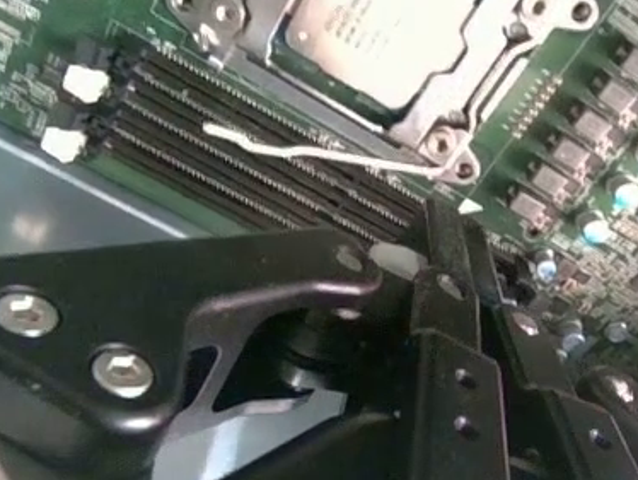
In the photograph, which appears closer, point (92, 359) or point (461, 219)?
point (92, 359)

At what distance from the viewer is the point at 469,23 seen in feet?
0.598

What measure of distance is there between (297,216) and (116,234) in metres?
0.056

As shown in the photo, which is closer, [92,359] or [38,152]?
[92,359]

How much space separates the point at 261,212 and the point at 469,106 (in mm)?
75

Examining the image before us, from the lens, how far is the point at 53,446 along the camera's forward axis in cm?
6.9

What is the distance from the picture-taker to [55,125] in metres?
0.203

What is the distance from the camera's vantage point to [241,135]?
0.695 feet

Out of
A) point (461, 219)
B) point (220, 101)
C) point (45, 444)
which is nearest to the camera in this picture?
point (45, 444)

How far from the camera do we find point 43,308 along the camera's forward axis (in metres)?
0.076

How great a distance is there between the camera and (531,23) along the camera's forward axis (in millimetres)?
181

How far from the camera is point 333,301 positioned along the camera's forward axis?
10.5 centimetres

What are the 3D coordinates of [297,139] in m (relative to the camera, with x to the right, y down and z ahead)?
(-0.006, -0.031, 0.211)

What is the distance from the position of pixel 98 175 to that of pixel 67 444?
0.168 meters

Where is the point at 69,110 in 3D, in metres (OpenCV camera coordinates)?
(-0.069, -0.036, 0.199)

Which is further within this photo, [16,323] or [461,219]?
[461,219]

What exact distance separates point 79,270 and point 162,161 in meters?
0.140

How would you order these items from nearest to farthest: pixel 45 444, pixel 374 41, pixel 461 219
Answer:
pixel 45 444 < pixel 461 219 < pixel 374 41

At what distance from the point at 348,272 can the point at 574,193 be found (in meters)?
0.128

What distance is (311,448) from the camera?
0.078m

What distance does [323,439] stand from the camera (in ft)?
0.263

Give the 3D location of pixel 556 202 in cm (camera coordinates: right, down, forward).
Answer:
(7.6, -1.2, 21.0)

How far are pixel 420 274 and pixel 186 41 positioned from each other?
11.7cm
